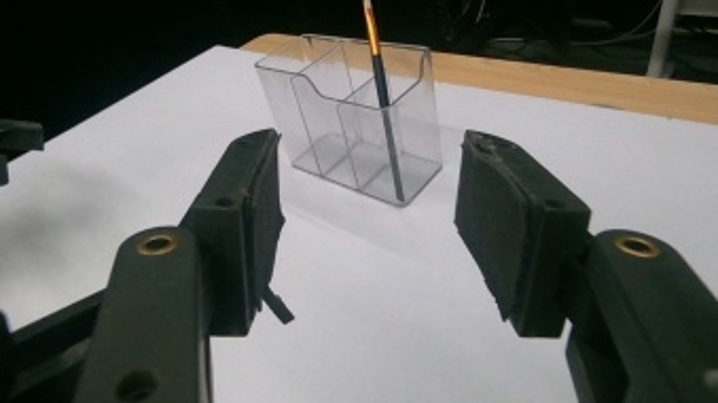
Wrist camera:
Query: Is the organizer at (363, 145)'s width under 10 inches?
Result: yep
